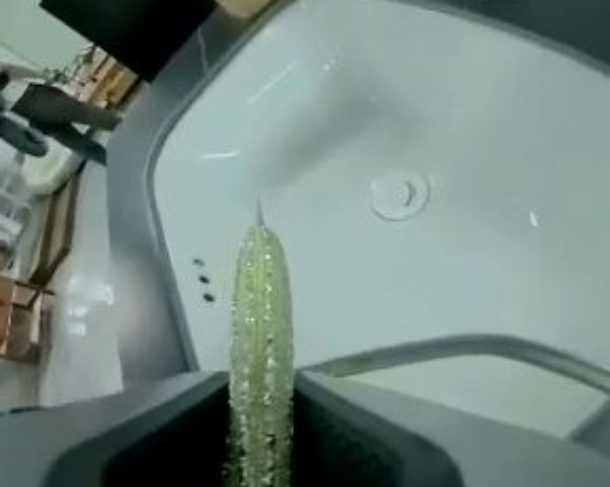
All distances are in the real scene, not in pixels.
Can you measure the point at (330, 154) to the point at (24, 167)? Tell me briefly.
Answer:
It comes to 443.5 centimetres.
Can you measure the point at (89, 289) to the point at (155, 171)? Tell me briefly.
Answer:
It comes to 224.2 centimetres.
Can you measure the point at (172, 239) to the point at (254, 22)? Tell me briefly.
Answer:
It comes to 28.9 centimetres.
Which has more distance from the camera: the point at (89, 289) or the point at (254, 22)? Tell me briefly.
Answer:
The point at (89, 289).
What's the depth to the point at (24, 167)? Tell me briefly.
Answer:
The point at (24, 167) sits about 296.5 centimetres away.
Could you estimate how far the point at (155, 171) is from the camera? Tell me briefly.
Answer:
Roughly 34.7 centimetres from the viewpoint.
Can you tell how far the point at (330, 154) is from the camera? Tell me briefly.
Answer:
Depth: 38.4 centimetres.
